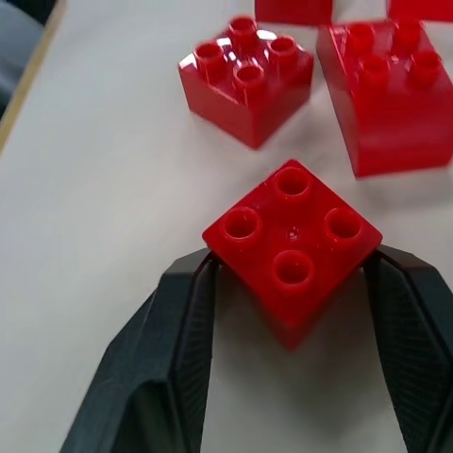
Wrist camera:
> What's the grasp width for the square red block seen at [393, 92], in inches? Return JSON.
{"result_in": 1.5}
